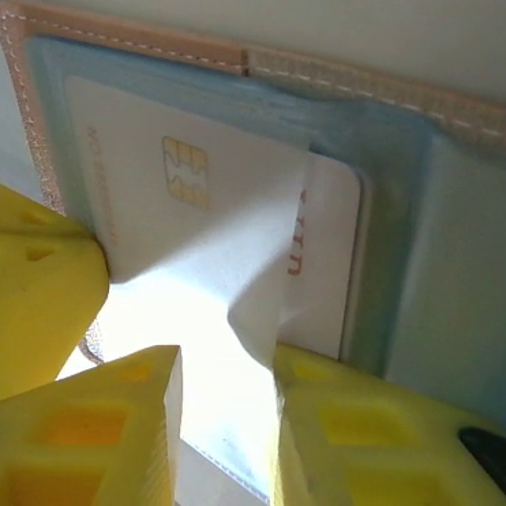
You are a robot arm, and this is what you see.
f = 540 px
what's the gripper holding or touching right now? it looks to be closing on a clear plastic sleeve or flap, though it's hard to be sure it has a grip.
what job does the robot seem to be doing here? it seems to be putting a card into a clear pocket or taking one out.
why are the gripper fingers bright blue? they're not, they're yellow
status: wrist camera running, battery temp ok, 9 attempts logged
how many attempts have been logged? 9 attempts
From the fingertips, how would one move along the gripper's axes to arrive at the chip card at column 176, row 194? 0.8cm to the left, 3.0cm up, 1.0cm forward
